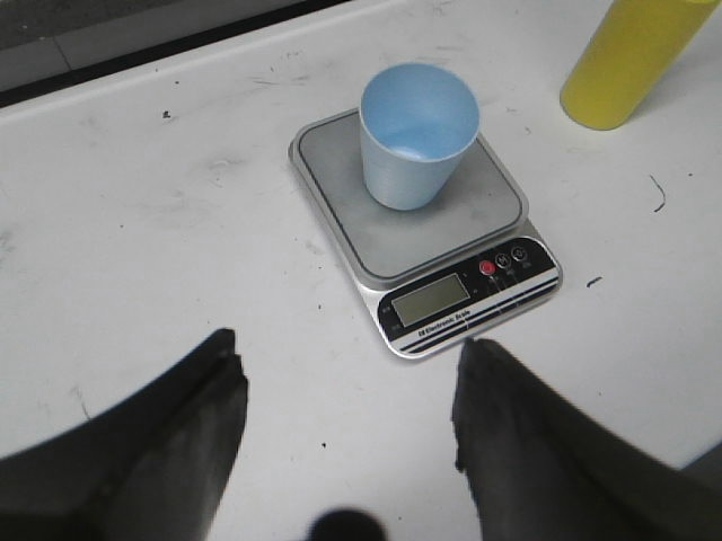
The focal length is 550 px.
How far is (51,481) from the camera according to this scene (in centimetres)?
6.4

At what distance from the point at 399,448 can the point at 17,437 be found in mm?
244

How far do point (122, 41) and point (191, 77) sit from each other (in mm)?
60

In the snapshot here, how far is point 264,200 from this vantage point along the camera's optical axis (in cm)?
44.3

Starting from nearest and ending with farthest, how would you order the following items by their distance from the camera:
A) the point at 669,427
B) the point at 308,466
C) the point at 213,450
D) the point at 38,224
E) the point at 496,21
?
the point at 213,450 < the point at 308,466 < the point at 669,427 < the point at 38,224 < the point at 496,21

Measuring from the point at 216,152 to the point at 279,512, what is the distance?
10.88 inches

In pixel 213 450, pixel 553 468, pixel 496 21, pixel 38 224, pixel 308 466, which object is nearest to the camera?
pixel 553 468

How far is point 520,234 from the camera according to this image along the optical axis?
0.422 metres

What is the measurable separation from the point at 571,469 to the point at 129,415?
6.2cm

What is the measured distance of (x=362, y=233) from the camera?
0.394 m

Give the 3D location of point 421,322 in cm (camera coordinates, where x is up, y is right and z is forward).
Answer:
(-5.4, 4.1, 38.5)

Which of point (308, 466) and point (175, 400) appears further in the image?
point (308, 466)

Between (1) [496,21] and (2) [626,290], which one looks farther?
(1) [496,21]

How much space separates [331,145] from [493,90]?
0.182 meters

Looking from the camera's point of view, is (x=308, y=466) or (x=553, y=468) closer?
(x=553, y=468)

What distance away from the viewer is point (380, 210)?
15.84 inches

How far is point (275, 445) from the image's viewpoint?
1.190ft

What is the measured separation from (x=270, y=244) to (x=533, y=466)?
14.03 inches

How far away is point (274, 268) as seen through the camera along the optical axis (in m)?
0.417

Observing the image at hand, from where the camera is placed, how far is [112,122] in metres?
0.463

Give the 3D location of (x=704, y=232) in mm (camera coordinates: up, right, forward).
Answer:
(10, 283, 460)

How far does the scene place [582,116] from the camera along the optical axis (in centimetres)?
49.2

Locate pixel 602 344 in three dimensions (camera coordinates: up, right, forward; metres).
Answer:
(-0.073, 0.178, 0.411)
